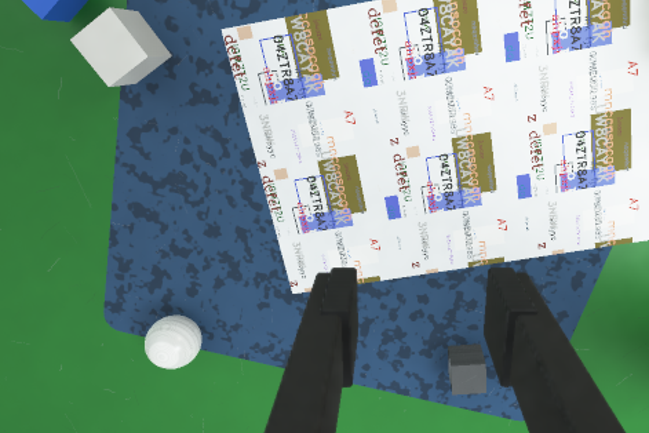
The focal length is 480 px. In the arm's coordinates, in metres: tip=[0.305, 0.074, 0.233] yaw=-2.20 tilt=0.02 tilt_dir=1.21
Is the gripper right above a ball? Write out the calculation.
Ball: pixel (172, 342)
Spot straight below the gripper: (408, 153)
Offset right in the image ≈ -0.183 m
Offset up in the image ≈ -0.142 m
Image right, in the arm's axes = (cos(yaw), sin(yaw)) = (cos(-2.20), sin(-2.20)) = (-0.589, -0.808)
Image up, in the arm's axes = (-sin(yaw), cos(yaw)) = (0.808, -0.589)
Move = offset right × image right + offset up × image up = -0.183 × (-0.589, -0.808) + (-0.142) × (0.808, -0.589) = (-0.007, 0.232) m
Goal = tip + move = (0.305, 0.074) + (-0.007, 0.232) = (0.298, 0.306) m
Distance to move = √((-0.007)² + 0.232²) = 0.232 m
Lined up (within 0.02 m)? 0.232 ≥ 0.02, so no
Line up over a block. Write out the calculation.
Block: pixel (467, 368)
Spot straight below the gripper: (408, 153)
Offset right in the image ≈ 0.050 m
Offset up in the image ≈ -0.172 m
Image right, in the arm's axes = (cos(yaw), sin(yaw)) = (cos(-2.20), sin(-2.20)) = (-0.589, -0.808)
Image up, in the arm's axes = (-sin(yaw), cos(yaw)) = (0.808, -0.589)
Move = offset right × image right + offset up × image up = 0.050 × (-0.589, -0.808) + (-0.172) × (0.808, -0.589) = (-0.168, 0.061) m
Goal = tip + move = (0.305, 0.074) + (-0.168, 0.061) = (0.137, 0.135) m
Distance to move = √((-0.168)² + 0.061²) = 0.179 m
Lined up before the move (within 0.02 m)? 0.179 ≥ 0.02, so no
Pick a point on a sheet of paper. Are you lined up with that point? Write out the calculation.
Sheet of paper: pixel (456, 122)
Spot straight below the gripper: (408, 153)
Offset right in the image ≈ 0.035 m
Offset up in the image ≈ 0.024 m
Image right, in the arm's axes = (cos(yaw), sin(yaw)) = (cos(-2.20), sin(-2.20)) = (-0.589, -0.808)
Image up, in the arm's axes = (-sin(yaw), cos(yaw)) = (0.808, -0.589)
Move = offset right × image right + offset up × image up = 0.035 × (-0.589, -0.808) + 0.024 × (0.808, -0.589) = (-0.001, -0.042) m
Goal = tip + move = (0.305, 0.074) + (-0.001, -0.042) = (0.304, 0.032) m
Distance to move = √((-0.001)² + (-0.042)²) = 0.042 m
Lined up (within 0.02 m)? 0.042 ≥ 0.02, so no
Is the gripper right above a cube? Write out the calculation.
Cube: pixel (120, 47)
Spot straight below the gripper: (408, 153)
Offset right in the image ≈ -0.186 m
Offset up in the image ≈ 0.075 m
Image right, in the arm's axes = (cos(yaw), sin(yaw)) = (cos(-2.20), sin(-2.20)) = (-0.589, -0.808)
Image up, in the arm's axes = (-sin(yaw), cos(yaw)) = (0.808, -0.589)
Move = offset right × image right + offset up × image up = -0.186 × (-0.589, -0.808) + 0.075 × (0.808, -0.589) = (0.170, 0.106) m
Goal = tip + move = (0.305, 0.074) + (0.170, 0.106) = (0.475, 0.180) m
Distance to move = √(0.170² + 0.106²) = 0.200 m
Lined up (within 0.02 m)? 0.200 ≥ 0.02, so no
